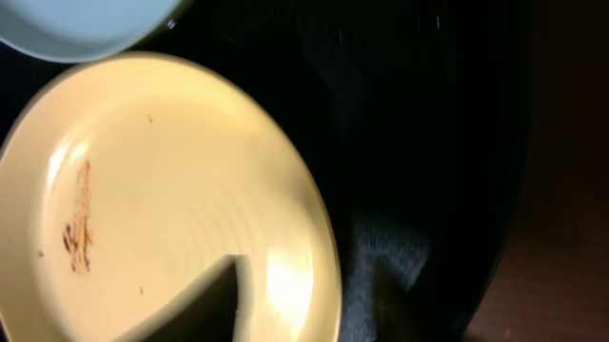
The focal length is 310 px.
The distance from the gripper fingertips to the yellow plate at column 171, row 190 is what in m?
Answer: 0.078 m
